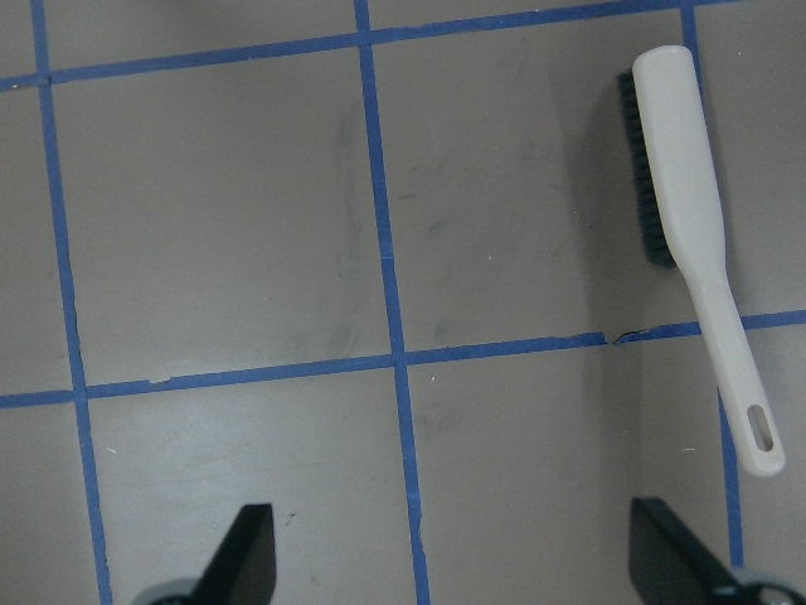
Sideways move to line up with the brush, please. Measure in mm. 153 millimetres to the right
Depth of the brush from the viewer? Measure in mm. 377 millimetres
